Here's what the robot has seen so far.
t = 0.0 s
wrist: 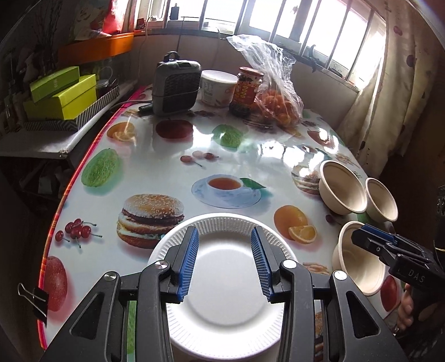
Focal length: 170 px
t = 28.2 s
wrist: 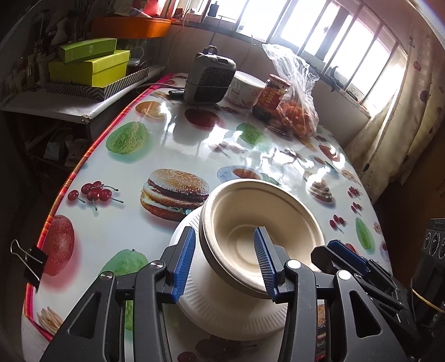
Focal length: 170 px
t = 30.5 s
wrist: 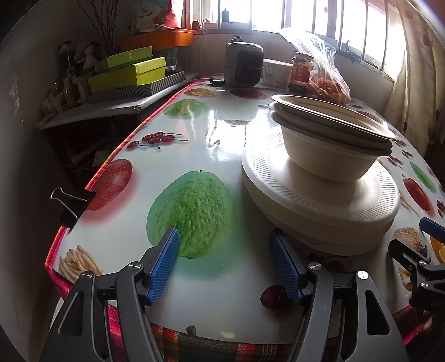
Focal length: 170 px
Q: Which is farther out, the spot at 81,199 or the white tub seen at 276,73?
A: the white tub seen at 276,73
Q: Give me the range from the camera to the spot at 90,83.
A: 43.0 centimetres
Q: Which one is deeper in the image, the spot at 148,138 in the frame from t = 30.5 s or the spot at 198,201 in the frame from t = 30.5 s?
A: the spot at 148,138 in the frame from t = 30.5 s
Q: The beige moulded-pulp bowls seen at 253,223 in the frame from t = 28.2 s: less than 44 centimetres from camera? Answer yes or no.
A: yes
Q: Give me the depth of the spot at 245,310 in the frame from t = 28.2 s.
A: 13.8 centimetres
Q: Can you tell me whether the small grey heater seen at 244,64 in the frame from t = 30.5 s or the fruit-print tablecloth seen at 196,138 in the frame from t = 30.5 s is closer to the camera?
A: the fruit-print tablecloth
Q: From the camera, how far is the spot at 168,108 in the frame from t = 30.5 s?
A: 31.0 centimetres
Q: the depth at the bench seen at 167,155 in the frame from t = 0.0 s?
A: 30.2 centimetres
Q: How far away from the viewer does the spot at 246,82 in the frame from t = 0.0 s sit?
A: 38.5 centimetres
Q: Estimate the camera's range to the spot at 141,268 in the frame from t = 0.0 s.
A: 17.2 centimetres
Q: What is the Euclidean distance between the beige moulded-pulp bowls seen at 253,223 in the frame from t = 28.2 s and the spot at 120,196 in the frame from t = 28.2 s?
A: 17.0 centimetres
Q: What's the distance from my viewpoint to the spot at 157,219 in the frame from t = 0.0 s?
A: 22.0 centimetres
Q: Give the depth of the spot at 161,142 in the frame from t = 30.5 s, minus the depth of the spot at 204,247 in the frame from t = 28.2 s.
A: 9.5 centimetres
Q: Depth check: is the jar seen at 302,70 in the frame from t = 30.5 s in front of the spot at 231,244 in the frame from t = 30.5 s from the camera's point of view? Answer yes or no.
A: no
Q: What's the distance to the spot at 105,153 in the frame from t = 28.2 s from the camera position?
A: 23.0 centimetres
